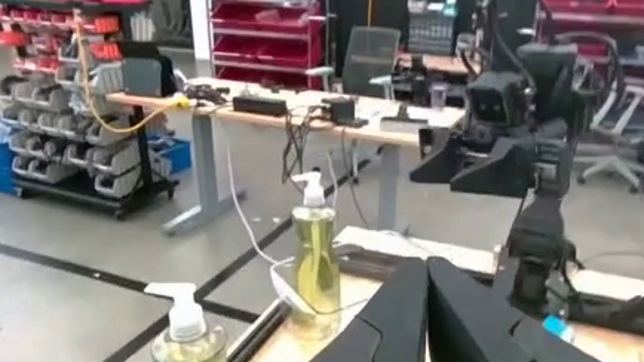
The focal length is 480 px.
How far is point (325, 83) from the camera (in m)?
3.897
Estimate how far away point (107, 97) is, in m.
2.560
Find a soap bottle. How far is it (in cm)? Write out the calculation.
Position in the image: (312, 319)
Opposite edges: (313, 172), (313, 339)
Size in pixels = 339 - 172 = 167 px
Real size ≈ 24.0 cm
Depth = focal length * real size / size in pixels = 480 * 24.0 / 167 = 69.0 cm
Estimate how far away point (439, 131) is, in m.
0.534
